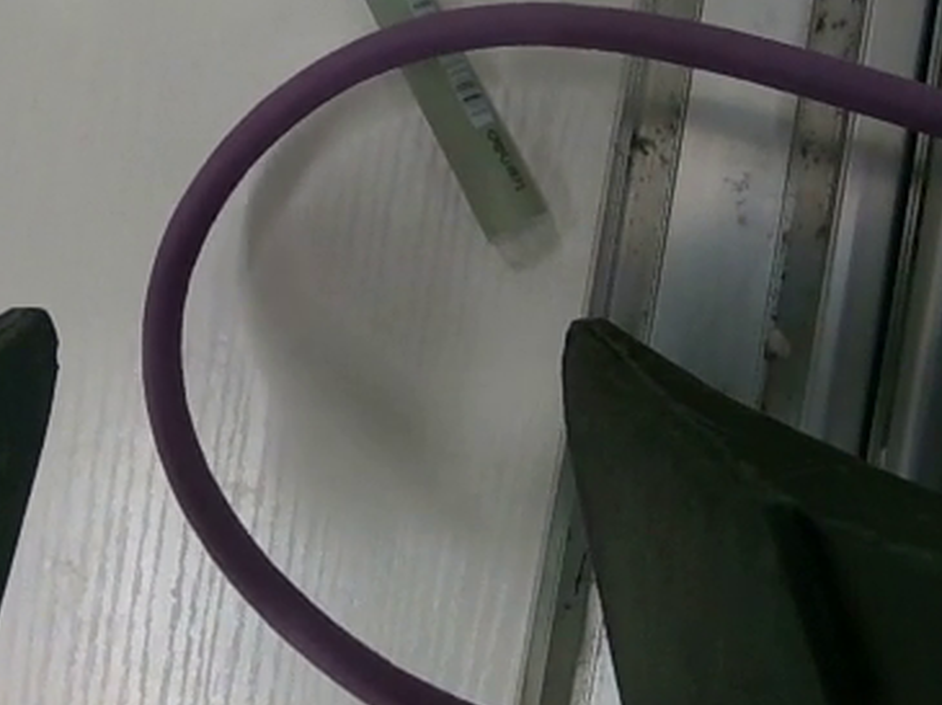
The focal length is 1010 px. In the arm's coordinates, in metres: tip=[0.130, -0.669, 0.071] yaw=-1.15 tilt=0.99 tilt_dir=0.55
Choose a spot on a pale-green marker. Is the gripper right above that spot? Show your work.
Pale-green marker: pixel (509, 205)
Spot straight below the gripper: (343, 331)
Error right in the image ≈ 0.030 m
Error up in the image ≈ 0.022 m
Image right, in the arm's axes = (cos(yaw), sin(yaw)) = (cos(-1.15), sin(-1.15)) = (0.408, -0.913)
Image up, in the arm's axes = (-sin(yaw), cos(yaw)) = (0.913, 0.408)
Move = error right · image right + error up · image up = 0.030 · (0.408, -0.913) + 0.022 · (0.913, 0.408) = (0.032, -0.018) m
New position = tip + move = (0.130, -0.669) + (0.032, -0.018) = (0.162, -0.687) m
Length of the move = √(0.032² + (-0.018)²) = 0.037 m
Lined up (within 0.02 m)? 0.037 ≥ 0.02, so no
